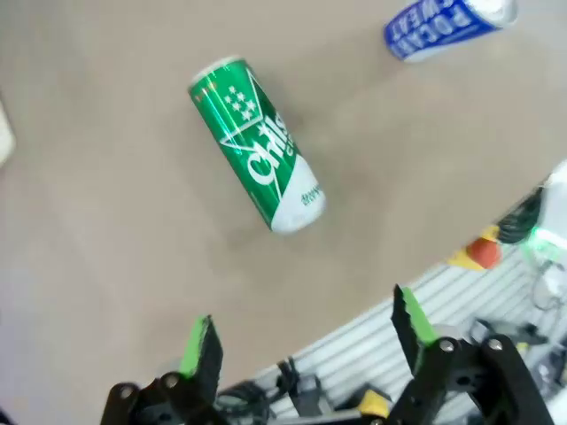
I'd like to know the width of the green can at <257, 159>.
1.9in.
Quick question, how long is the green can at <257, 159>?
5.4in.
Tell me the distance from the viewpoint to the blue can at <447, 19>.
6.5in.
